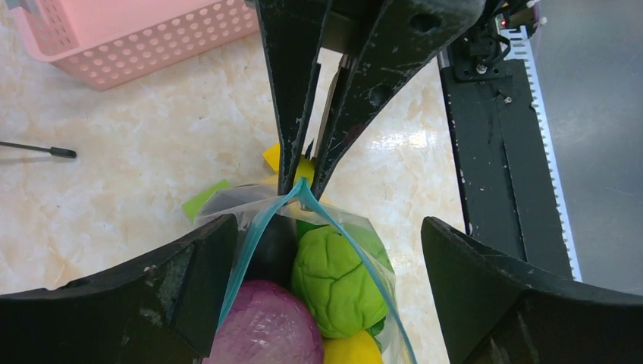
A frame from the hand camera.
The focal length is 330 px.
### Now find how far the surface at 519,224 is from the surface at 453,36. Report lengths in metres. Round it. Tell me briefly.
Roughly 0.38 m.

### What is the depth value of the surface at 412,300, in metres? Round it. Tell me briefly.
0.37 m.

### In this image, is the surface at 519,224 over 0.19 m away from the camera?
Yes.

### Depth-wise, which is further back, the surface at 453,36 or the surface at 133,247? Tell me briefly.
The surface at 133,247, by depth.

